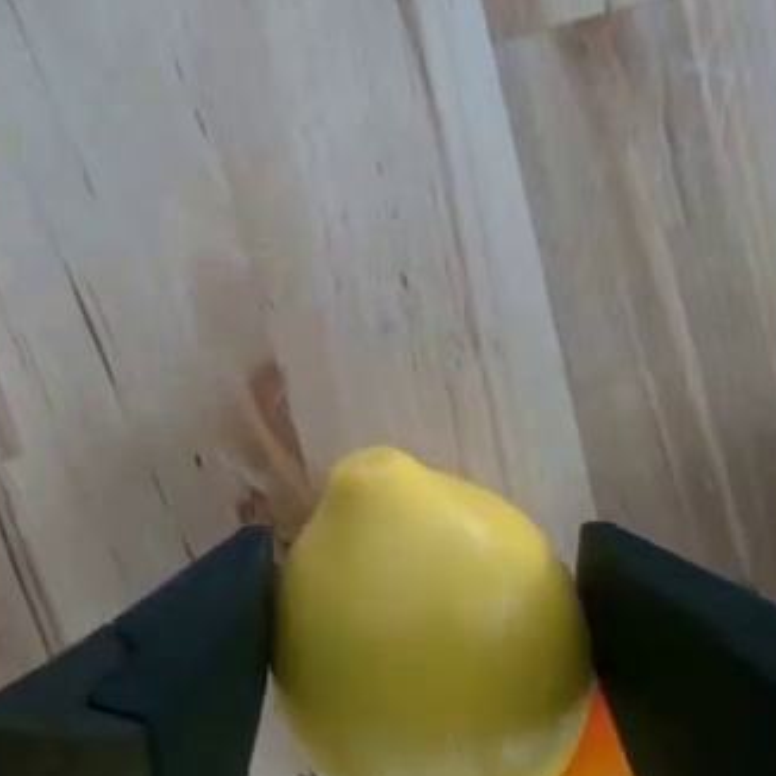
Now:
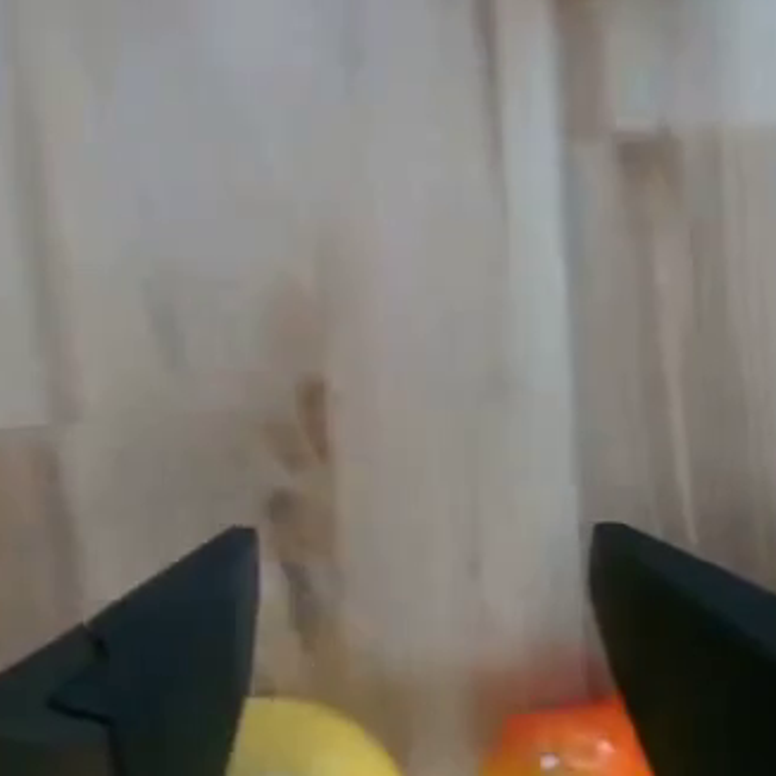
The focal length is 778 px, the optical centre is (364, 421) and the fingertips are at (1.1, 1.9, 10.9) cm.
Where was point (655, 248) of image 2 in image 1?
[623, 145]
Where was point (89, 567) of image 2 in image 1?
[60, 609]
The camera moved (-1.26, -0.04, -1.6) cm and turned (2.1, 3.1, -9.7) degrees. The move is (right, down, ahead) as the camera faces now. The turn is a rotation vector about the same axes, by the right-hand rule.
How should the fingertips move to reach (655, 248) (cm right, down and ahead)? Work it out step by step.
In image 1: (623, 145)
Lens distortion: small
Without the rotation = (623, 145) rotated by (-2.1, -3.1, 9.7) degrees = (614, 224)
Shift in x = 614 - 655 = -41 px
Pixels from centre = 614 - 364 = 250 px
Depth = (focal length * move right - pixels from centre * move ahead) / shift = (778 * (-1.26) - 250 * (-1.6)) / (-41) = (-980.28 - (-400)) / (-41) = -580.28 / (-41) = 14.2 cm
Right of the camera = (x - centre x) * depth / focal length = (655 - 364) * 14.2 / 778 = 5.3 cm
Down from the camera = (y - centre y) * depth / focal length = (248 - 421) * 14.2 / 778 = -3.2 cm
From the fingertips = (right, down, depth) - fingertips = (5.3, -3.2, 14.2) - (1.1, 1.9, 10.9) = (4.2, -5.1, 3.3) cm
Would the fingertips close on that exact spot? no
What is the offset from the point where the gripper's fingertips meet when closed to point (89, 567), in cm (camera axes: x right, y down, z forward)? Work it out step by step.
In image 1: (60, 609)
Lens distortion: small
Without the rotation = (60, 609) rotated by (-2.1, -3.1, 9.7) degrees = (-23, 585)
Shift in x = -23 - 89 = -112 px
Pixels from centre = -23 - 364 = -387 px
Depth = (focal length * move right - pixels from centre * move ahead) / shift = (778 * (-1.26) - (-387) * (-1.6)) / (-112) = (-980.28 - 619.2) / (-112) = -1599.48 / (-112) = 14.3 cm
Right of the camera = (x - centre x) * depth / focal length = (89 - 364) * 14.3 / 778 = -5.1 cm
Down from the camera = (y - centre y) * depth / focal length = (567 - 421) * 14.3 / 778 = 2.7 cm
From the fingertips = (right, down, depth) - fingertips = (-5.1, 2.7, 14.3) - (1.1, 1.9, 10.9) = (-6.2, 0.8, 3.4) cm
Would the fingertips close on that exact spot? no
